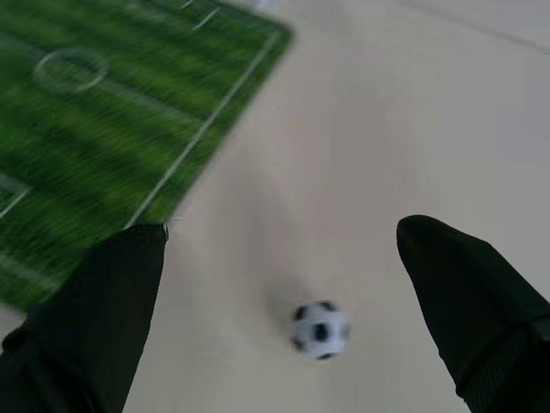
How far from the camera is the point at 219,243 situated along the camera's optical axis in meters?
0.160

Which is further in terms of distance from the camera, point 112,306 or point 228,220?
point 228,220

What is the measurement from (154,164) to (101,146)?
3.1 centimetres

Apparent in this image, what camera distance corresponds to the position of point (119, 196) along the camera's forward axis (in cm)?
16.7

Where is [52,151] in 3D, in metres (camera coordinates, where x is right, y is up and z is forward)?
(-0.114, 0.029, 0.177)

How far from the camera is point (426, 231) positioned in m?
0.087

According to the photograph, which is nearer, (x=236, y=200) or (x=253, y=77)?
(x=236, y=200)

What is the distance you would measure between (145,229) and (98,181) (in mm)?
97

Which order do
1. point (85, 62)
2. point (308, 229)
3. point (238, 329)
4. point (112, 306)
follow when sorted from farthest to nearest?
point (85, 62) → point (308, 229) → point (238, 329) → point (112, 306)

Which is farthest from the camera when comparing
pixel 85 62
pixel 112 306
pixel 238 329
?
pixel 85 62

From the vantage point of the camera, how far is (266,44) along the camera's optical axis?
0.245m

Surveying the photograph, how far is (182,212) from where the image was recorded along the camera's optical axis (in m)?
0.166

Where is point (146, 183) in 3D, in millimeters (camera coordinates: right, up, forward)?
(-63, 11, 173)

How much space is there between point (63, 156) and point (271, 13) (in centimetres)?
19.0

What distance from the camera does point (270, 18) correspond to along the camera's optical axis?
0.262m

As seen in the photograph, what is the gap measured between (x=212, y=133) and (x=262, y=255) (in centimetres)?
8.0

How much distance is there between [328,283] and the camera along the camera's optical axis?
0.492 feet

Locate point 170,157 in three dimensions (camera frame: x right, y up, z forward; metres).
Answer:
(-0.054, 0.027, 0.184)

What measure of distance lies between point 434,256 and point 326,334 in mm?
66

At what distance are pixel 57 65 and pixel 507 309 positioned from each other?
25.7 cm

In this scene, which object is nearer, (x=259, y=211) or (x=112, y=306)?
(x=112, y=306)

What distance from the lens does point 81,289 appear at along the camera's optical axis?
2.46 inches

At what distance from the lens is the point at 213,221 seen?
0.166 meters
